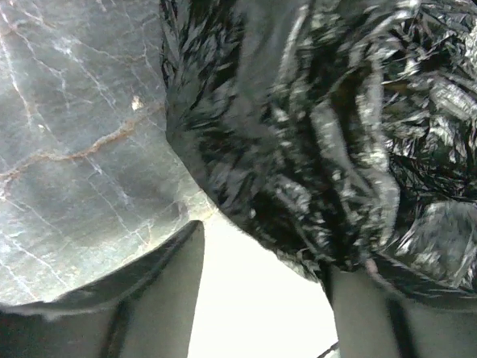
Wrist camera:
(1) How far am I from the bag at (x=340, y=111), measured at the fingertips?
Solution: 7.6 centimeters
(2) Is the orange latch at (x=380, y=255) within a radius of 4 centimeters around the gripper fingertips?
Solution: No orange latch in view, so I can't say.
